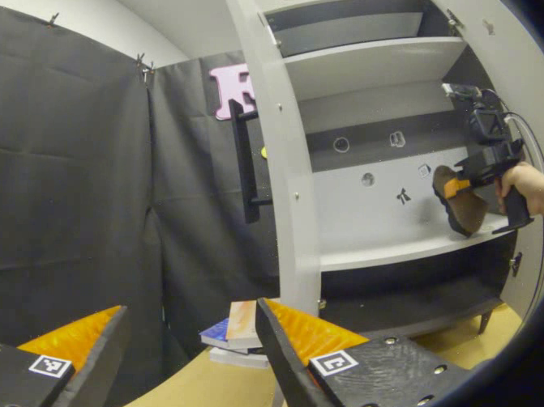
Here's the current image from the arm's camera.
Which one is closer to the lens, pixel (x=207, y=206) or pixel (x=113, y=343), in this image?

pixel (x=113, y=343)

What's the z-distance of pixel (x=385, y=99) from the camera, in m? Round it. Digits only.

0.68

What distance separates pixel (x=385, y=99) from pixel (x=207, y=206), in m? Round it. Digits only.

0.88

As seen in the photo, which lies farther from the camera: pixel (x=333, y=286) or pixel (x=180, y=75)?

pixel (x=180, y=75)

the camera and pixel (x=334, y=117) less than 1.4 m apart? Yes or no?

Yes

Please compute the straight-line distance between pixel (x=113, y=343) and pixel (x=334, y=117). In m, please. Round it. Digits only.

0.78

Pixel (x=207, y=322) closer than 3 m to the lens? Yes or no?

Yes

